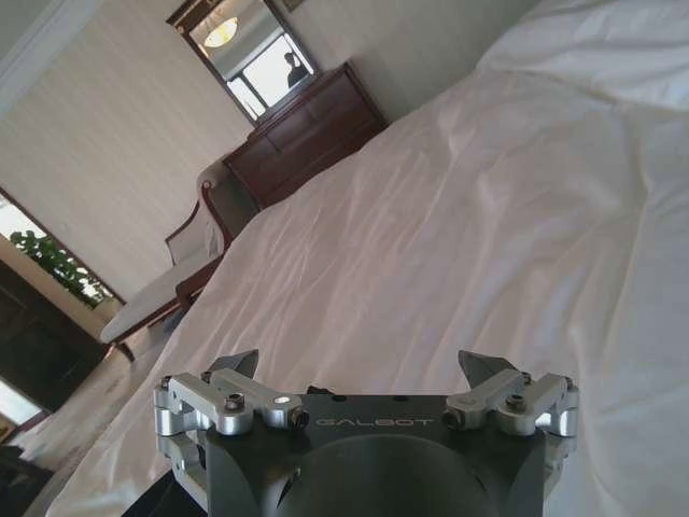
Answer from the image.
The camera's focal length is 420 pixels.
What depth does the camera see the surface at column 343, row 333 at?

59 centimeters.

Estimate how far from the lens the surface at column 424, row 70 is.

318 centimeters.

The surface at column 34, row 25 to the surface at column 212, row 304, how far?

342 centimeters.

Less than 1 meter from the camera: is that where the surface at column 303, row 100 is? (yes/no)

No.

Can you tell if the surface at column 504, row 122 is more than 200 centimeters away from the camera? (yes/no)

No.

